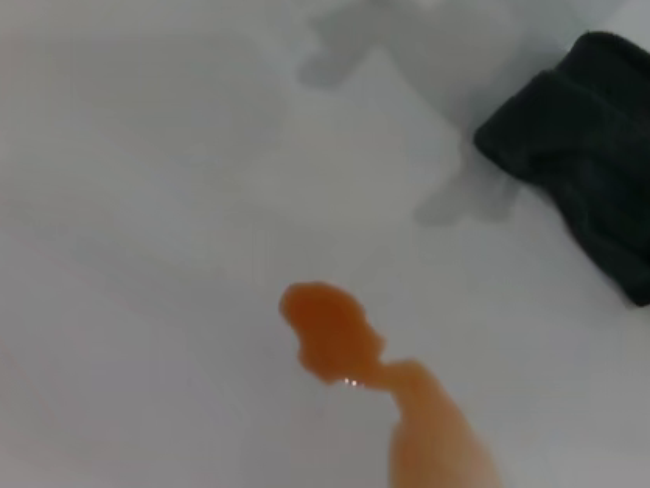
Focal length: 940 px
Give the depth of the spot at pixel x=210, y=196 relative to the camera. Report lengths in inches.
12.3 in.

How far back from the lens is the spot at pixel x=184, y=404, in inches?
10.8 in.

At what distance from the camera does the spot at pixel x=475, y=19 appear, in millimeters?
410 mm.

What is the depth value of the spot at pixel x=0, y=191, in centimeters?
28.6 cm.

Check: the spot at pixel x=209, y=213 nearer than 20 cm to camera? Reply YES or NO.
NO.

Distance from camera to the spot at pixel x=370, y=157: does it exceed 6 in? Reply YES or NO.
YES.

